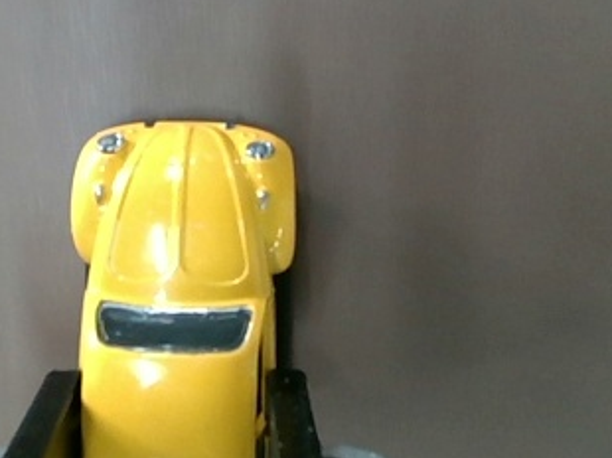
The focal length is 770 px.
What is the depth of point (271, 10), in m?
0.168
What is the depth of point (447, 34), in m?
0.166
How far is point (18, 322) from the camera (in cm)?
17.7
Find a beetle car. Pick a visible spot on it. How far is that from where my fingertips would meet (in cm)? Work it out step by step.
Where the fingertips would meet: at (173, 412), depth ≈ 16.4 cm
Beetle car: at (182, 204), depth ≈ 14.9 cm
Ahead = object depth − fingertip depth = 14.9 − 16.4 = -1.5 cm
Right of the fingertips ≈ 0.3 cm
Down from the fingertips ≈ -4.7 cm
Distance = √(ahead² + right² + down²) = √((-1.5)² + 0.3² + (-4.7)²) = 4.9 cm
